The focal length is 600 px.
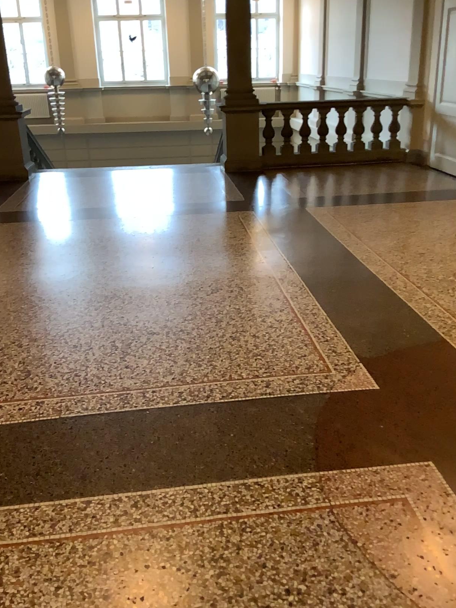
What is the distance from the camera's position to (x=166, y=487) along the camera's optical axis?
225 cm

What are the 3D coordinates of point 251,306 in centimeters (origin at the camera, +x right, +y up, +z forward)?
(15, -2, 384)

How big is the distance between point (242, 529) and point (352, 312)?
1962 millimetres

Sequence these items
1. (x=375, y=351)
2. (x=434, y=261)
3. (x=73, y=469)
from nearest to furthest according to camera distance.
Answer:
(x=73, y=469) < (x=375, y=351) < (x=434, y=261)

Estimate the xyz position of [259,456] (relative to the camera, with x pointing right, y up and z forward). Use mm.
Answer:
(126, -607, 2414)

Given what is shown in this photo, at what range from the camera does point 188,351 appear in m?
3.27

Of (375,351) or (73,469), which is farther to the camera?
(375,351)

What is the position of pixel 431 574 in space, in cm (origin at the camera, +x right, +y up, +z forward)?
(62, -82, 185)

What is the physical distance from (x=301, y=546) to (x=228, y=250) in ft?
10.6

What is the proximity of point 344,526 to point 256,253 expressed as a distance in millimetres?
3063

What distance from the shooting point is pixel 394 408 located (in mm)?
2706

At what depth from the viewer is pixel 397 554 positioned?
1.92m

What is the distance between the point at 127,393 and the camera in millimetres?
2879

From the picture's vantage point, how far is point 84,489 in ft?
7.36

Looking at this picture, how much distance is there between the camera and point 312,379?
2.96m

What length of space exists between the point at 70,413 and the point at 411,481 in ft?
4.87

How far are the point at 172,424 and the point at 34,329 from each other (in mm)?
1378

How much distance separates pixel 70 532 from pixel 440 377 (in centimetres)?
186

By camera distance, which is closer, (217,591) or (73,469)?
(217,591)

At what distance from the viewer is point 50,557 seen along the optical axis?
6.41 feet

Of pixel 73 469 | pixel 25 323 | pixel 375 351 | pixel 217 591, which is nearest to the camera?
pixel 217 591

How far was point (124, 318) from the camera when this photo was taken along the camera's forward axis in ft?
12.2

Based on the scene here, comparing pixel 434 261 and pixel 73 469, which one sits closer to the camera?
pixel 73 469
